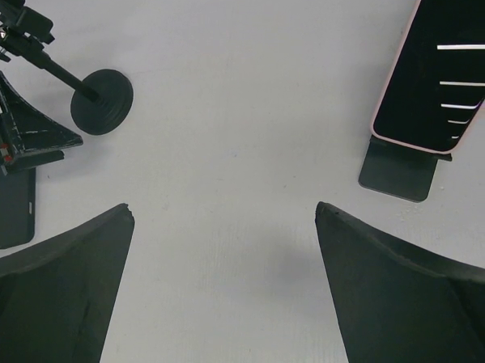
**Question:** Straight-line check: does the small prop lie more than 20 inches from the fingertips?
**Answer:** No.

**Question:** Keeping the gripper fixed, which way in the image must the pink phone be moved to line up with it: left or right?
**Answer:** Left.

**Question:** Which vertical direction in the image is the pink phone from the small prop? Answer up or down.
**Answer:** Up.

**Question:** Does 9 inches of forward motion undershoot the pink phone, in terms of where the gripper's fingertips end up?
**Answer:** No.

